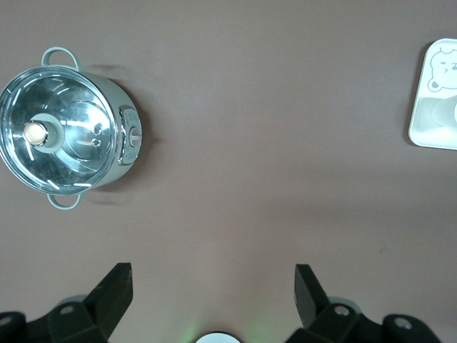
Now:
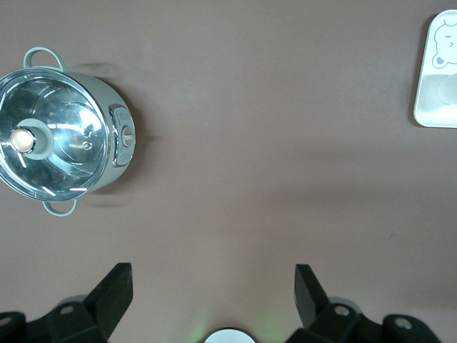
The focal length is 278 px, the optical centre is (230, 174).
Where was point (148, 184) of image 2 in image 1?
[150, 184]
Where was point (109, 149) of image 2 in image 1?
[116, 148]
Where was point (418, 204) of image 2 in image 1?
[410, 220]
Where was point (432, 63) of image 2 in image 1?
[427, 86]
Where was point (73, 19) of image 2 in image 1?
[90, 23]
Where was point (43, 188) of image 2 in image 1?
[48, 181]
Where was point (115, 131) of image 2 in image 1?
[123, 131]
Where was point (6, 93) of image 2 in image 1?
[22, 88]
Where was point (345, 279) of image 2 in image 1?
[336, 289]
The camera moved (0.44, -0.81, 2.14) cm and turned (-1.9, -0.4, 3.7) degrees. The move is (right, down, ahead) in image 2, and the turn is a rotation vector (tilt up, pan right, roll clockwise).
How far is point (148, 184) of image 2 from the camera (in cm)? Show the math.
Match in image 1: (150, 184)
Lens distortion: small
Without the rotation = (150, 184) rotated by (1.9, 0.4, -3.7) degrees = (153, 180)
Parallax in x = 153 - 148 = 5 px, too small to triangulate
Depth by eye ~ 64.5 cm
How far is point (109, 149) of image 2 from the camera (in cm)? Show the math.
Match in image 1: (116, 148)
Lens distortion: small
Without the rotation = (116, 148) rotated by (1.9, 0.4, -3.7) degrees = (116, 146)
Parallax in x = 116 - 109 = 7 px, too small to triangulate
Depth by eye ~ 49.8 cm
